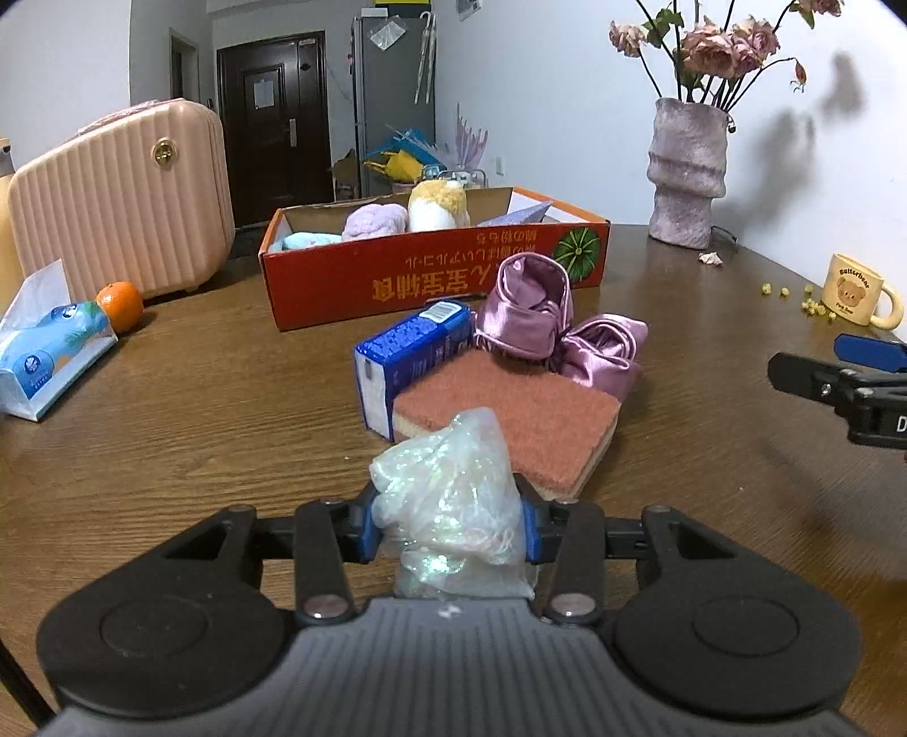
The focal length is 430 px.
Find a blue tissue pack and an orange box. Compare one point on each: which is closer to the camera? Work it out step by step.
Blue tissue pack: at (401, 354), depth ≈ 21.2 cm
Orange box: at (347, 280), depth ≈ 34.2 cm
Depths: 21.2 < 34.2
Answer: blue tissue pack
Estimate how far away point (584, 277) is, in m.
0.416
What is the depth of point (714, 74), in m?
0.346
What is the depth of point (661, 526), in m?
0.085
